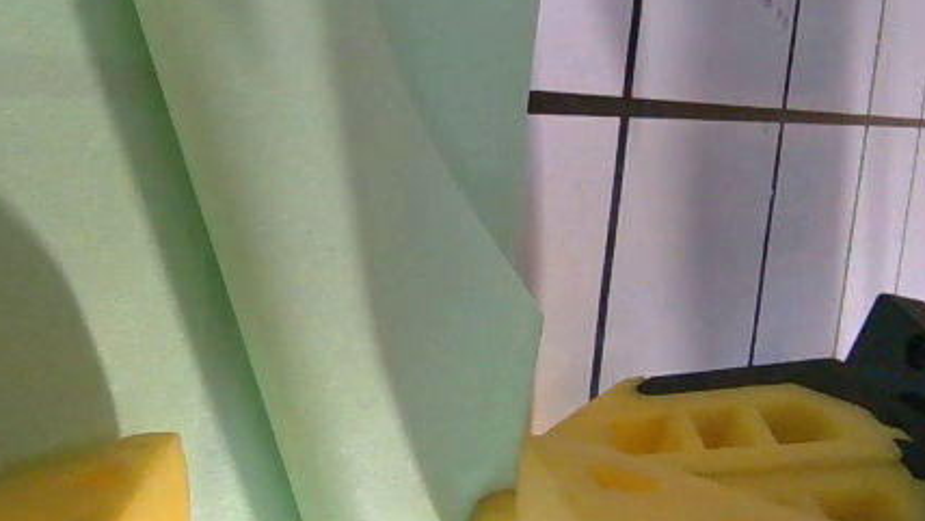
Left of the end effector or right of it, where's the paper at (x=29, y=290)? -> My answer: left.
